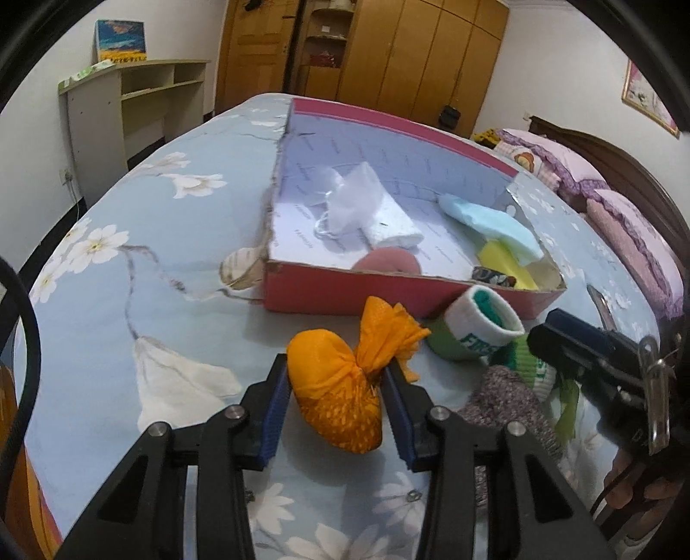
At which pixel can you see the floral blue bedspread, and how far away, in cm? <129, 302>, 13.2 centimetres
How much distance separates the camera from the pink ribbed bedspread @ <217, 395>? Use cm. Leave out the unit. can't see any pink ribbed bedspread
